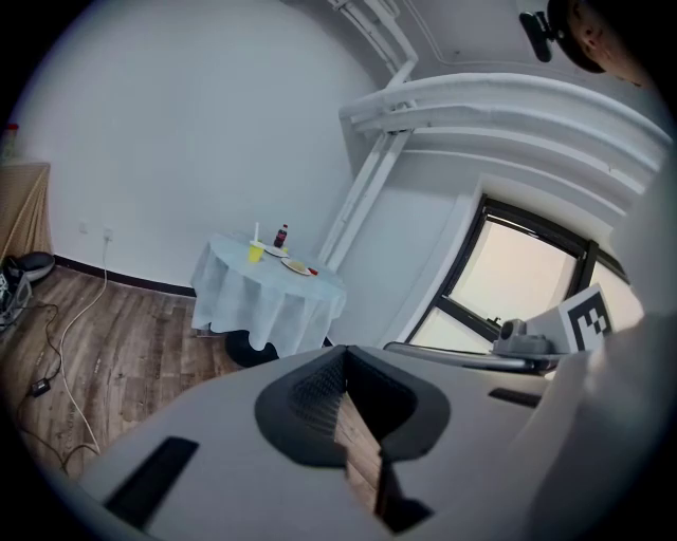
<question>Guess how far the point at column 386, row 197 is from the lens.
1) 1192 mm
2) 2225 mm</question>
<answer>1)</answer>
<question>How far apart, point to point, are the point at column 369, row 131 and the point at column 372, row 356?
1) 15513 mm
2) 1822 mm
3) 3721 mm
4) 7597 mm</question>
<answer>2)</answer>
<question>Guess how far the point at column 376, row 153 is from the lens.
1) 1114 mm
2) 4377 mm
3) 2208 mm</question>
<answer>1)</answer>
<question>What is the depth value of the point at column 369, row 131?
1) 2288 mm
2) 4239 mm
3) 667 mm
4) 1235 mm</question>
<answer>4)</answer>
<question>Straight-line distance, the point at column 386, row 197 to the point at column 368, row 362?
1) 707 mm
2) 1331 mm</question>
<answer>2)</answer>
